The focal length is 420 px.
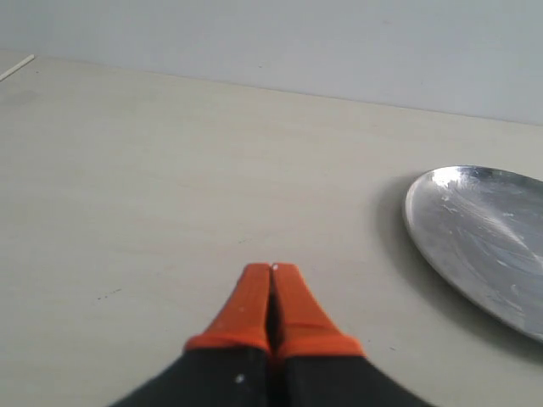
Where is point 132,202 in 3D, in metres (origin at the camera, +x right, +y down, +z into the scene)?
(-0.129, 0.017, 0.394)

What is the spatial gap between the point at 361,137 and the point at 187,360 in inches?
20.52

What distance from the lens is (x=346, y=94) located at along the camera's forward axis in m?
0.658

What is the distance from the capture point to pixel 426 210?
1.432 ft

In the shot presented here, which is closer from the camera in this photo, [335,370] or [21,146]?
[335,370]

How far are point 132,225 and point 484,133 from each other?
0.522m

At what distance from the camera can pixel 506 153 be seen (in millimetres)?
582

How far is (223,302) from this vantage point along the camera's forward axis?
31.5cm

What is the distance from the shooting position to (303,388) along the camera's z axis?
63 mm

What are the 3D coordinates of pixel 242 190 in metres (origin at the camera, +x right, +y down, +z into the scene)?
(-0.029, 0.006, 0.432)

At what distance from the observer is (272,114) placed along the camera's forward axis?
0.587 m

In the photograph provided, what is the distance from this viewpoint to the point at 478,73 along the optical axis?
0.631 meters

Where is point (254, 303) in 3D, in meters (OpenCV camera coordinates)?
(-0.003, 0.026, 0.091)

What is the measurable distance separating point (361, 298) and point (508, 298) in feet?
0.428

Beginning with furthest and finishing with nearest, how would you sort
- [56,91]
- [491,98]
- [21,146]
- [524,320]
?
[491,98]
[56,91]
[21,146]
[524,320]

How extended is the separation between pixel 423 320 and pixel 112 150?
352mm

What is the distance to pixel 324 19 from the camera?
1.940 feet

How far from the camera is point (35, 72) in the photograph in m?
0.592

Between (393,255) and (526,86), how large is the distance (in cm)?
43.5

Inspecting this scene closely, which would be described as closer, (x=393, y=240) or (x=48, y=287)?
(x=48, y=287)

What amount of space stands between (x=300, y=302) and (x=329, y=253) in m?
0.288

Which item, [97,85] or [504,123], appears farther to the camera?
[504,123]

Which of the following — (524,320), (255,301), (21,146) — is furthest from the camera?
(21,146)
